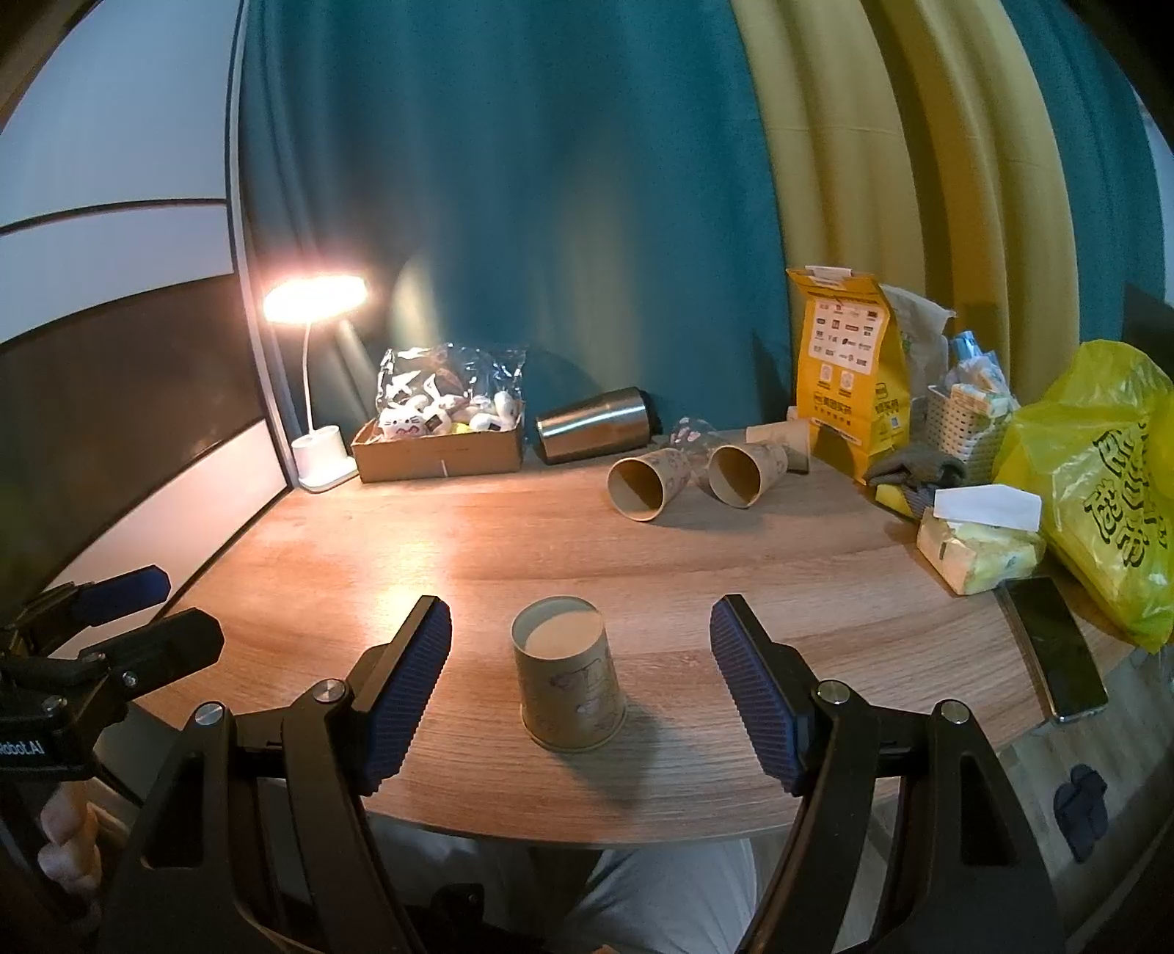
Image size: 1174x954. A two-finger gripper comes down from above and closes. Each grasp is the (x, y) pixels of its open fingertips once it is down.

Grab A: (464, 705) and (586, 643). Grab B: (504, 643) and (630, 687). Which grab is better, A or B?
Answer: B

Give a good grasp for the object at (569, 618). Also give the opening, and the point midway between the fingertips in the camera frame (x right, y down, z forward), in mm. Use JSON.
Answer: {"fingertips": [[500, 677], [627, 656]], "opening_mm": 77, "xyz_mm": [-11, 109, 251]}

